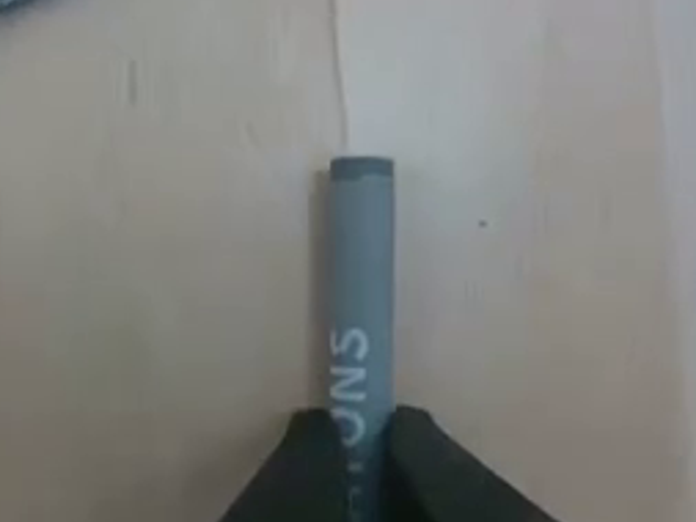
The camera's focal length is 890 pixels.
The distance between the camera and the spot at pixel <568, 487> comes out to 11.6 centimeters.
The spot at pixel <105, 188> is at a depth of 10.1 centimeters.
Seen from the camera, of the spot at pixel <427, 171> and the spot at pixel <301, 506> the further one is the spot at pixel <427, 171>.
The spot at pixel <224, 438> sits 10.4 centimeters from the camera.
Seen from the camera, the spot at pixel <548, 229> lies at a depth of 11.6 centimeters.
By my estimate, the spot at pixel <411, 471> is 8.8 centimeters from the camera.
